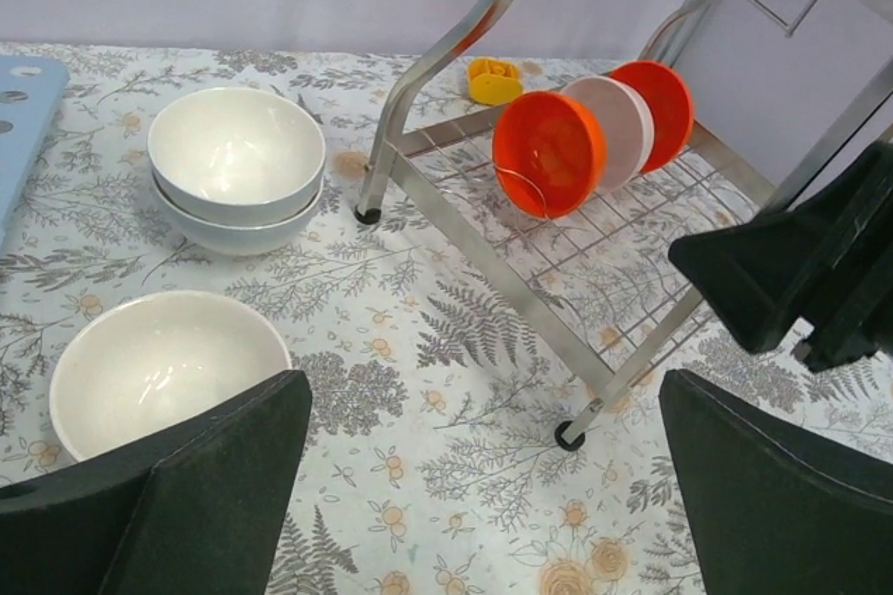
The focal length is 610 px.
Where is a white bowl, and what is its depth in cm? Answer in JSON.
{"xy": [182, 348], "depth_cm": 35.6}
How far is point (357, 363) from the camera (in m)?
0.456
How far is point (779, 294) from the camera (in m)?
0.265
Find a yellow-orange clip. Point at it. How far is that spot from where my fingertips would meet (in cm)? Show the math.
Where the fingertips would meet: at (489, 375), depth ≈ 14.9 cm
Yellow-orange clip: at (497, 87), depth ≈ 68.9 cm
Forward = object depth - fingertip depth = 68.9 - 14.9 = 54.0 cm
Right of the fingertips ≈ 0.1 cm
Down from the fingertips ≈ -26.0 cm
Straight-line distance = √(forward² + right² + down²) = √(54.0² + 0.1² + (-26.0)²) = 59.9 cm
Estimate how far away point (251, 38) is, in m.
0.628
